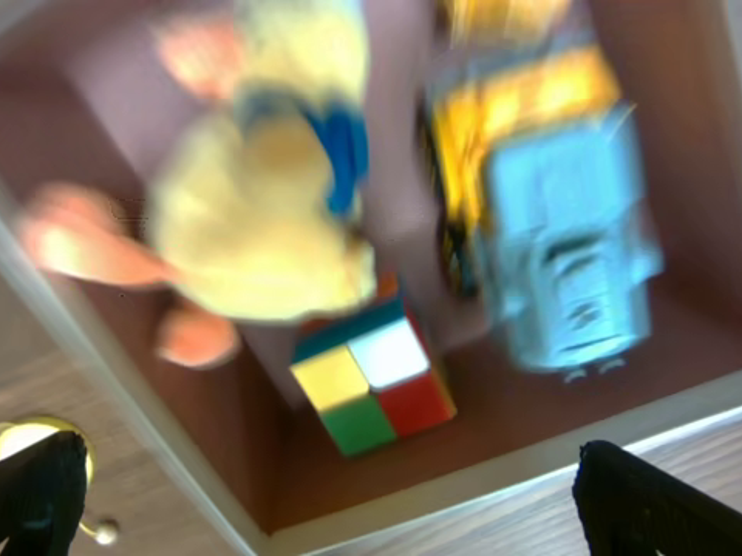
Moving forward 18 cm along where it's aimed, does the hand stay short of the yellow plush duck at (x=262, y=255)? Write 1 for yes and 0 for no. 0
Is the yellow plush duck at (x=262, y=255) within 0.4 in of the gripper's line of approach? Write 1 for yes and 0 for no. 0
